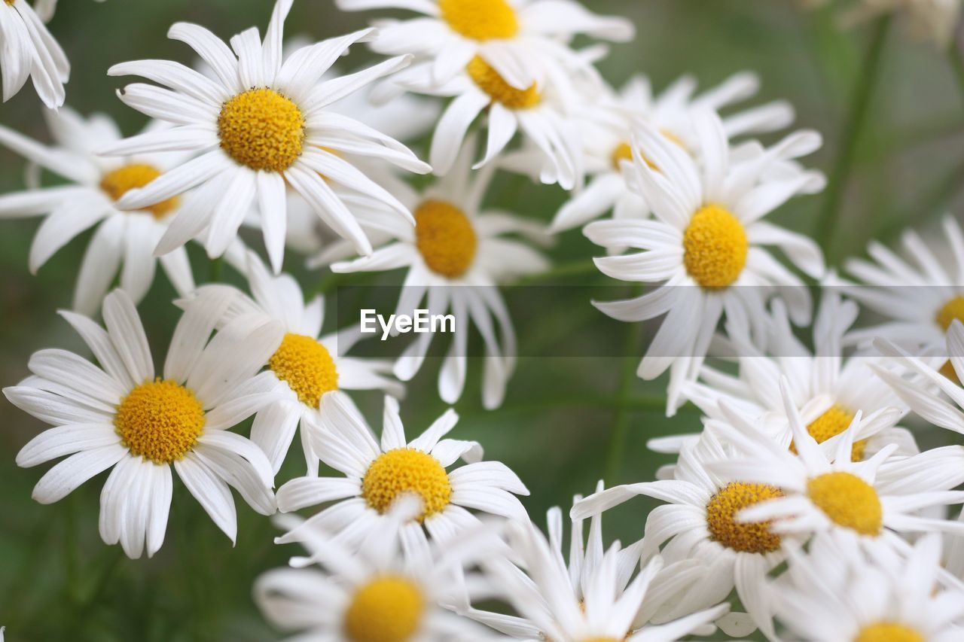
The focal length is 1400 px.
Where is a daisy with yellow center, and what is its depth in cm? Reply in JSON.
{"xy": [706, 242], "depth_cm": 26.0}
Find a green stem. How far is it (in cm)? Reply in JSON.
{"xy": [852, 133], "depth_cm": 32.6}
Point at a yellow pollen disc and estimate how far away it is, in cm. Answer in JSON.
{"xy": [159, 421], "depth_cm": 23.2}
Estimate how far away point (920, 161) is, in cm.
42.4
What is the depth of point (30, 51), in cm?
23.4
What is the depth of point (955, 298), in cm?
28.3
